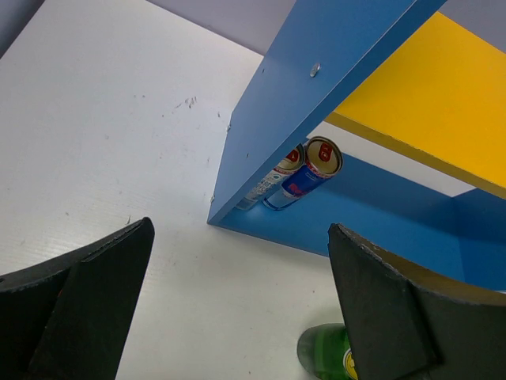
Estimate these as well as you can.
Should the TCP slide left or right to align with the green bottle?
Right
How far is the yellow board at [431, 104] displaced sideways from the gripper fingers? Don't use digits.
Right by fifteen centimetres
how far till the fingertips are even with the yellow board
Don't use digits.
Fourteen centimetres
